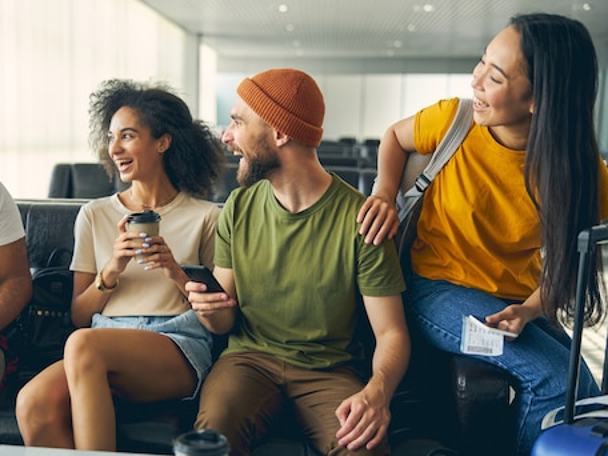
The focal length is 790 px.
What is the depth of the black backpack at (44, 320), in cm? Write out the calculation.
Edges: (65, 247), (24, 376)
Real size ≈ 39.1 cm
Apparent size = sqrt((65 - 24)^2 + (376 - 247)^2) = 135 px
Distance from the camera = focal length * real size / apparent size = 790 * 39.1 / 135 = 228.8 cm
